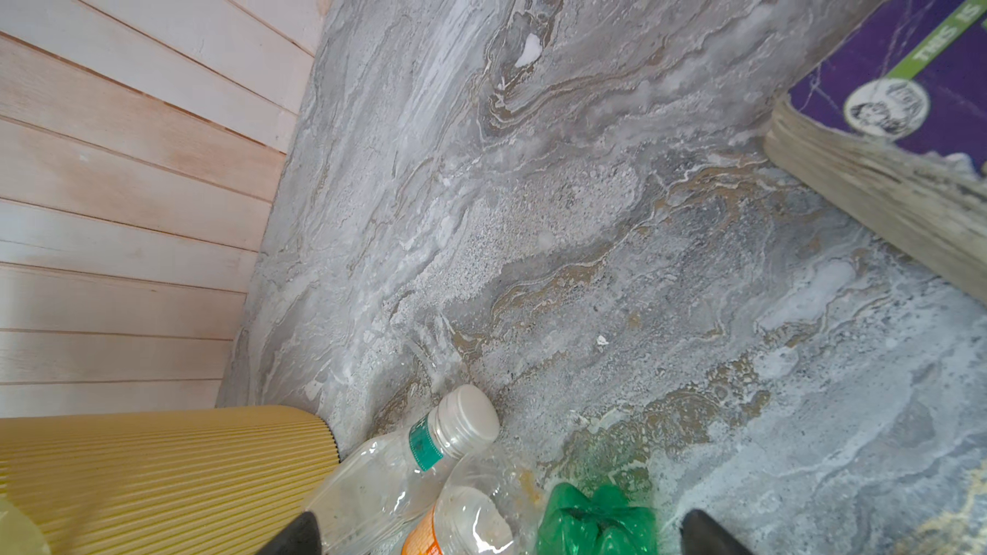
**Tap the white-capped bottle seen at [381, 489] on its right side, camera view. Does the white-capped bottle seen at [381, 489] end up farther or closer, relative to the worn purple-cover book seen at [935, 80]?**
farther

**Measuring distance in pixels from the image's bottom edge, which of the worn purple-cover book seen at [935, 80] or the white-capped bottle seen at [381, 489] is closer?**
the white-capped bottle

**Suppose the white-capped bottle seen at [381, 489] was accidentally set down in the worn purple-cover book seen at [935, 80]'s spot. To return it, should it go left or right in this view?**
left

**Which fits the blank to make this false, farther from or closer to: 'the worn purple-cover book seen at [935, 80] is ___ the camera than the white-capped bottle seen at [381, 489]'?**
farther from

